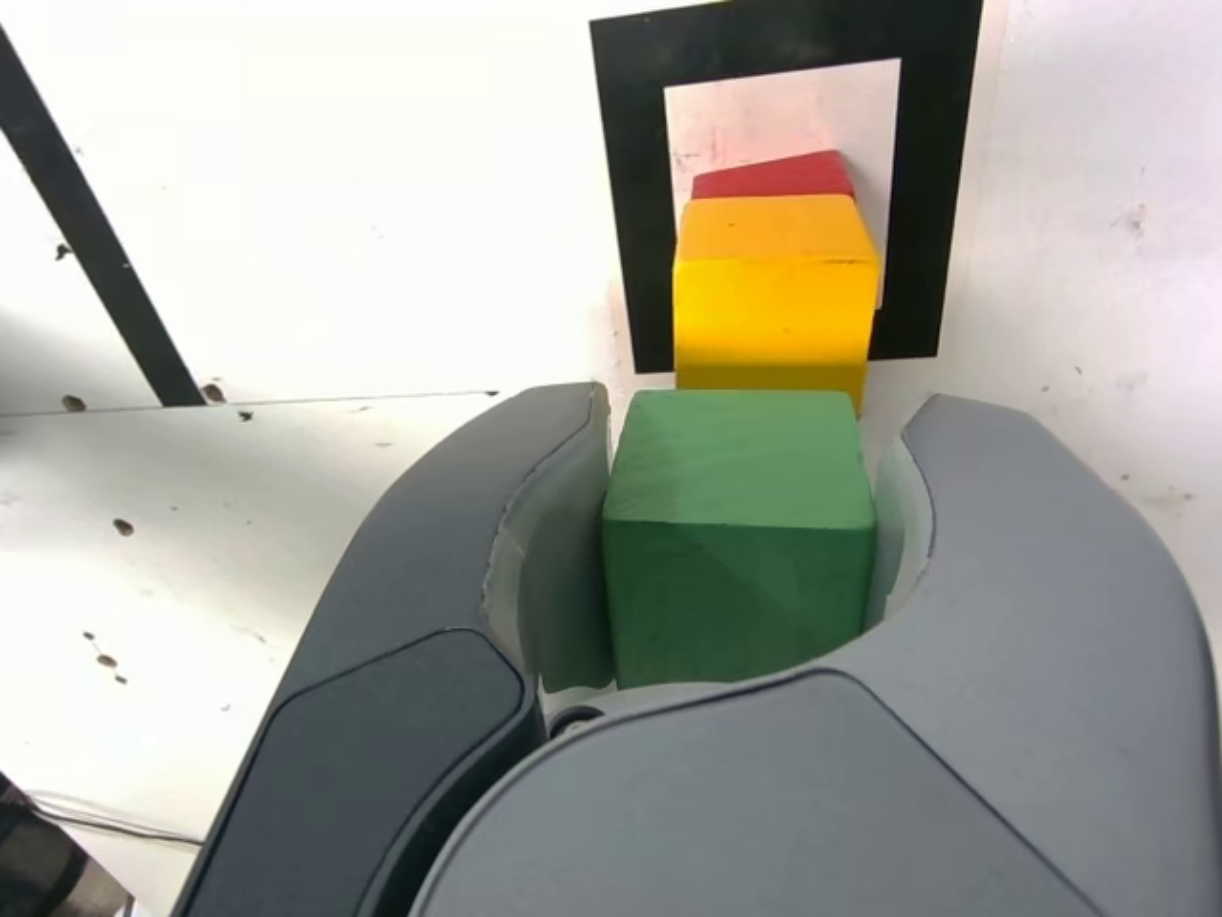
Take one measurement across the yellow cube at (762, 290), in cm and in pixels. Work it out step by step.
Actual size ≈ 3.8 cm
Endpoints: (675, 280), (874, 305)
Size in the image = √((874 − 675)² + (305 − 280)²) = 201 px
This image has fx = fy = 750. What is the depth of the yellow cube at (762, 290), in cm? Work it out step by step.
Distance = focal length × actual size / size in the image = 750 × 3.8 / 201 = 14.2 cm
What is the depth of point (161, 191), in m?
0.238
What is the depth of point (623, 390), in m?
0.260
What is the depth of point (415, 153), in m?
0.220
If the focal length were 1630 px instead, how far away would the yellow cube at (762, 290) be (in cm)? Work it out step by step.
Distance = focal length × actual size / size in the image = 1630 × 3.8 / 201 = 30.8 cm
